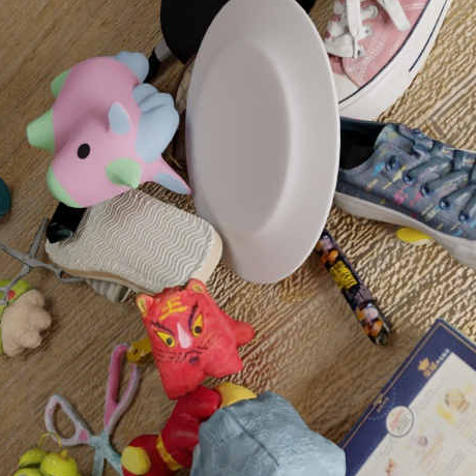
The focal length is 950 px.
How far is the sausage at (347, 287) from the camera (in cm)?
75.2
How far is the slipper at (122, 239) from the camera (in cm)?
92.6
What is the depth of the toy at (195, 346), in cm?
80.3
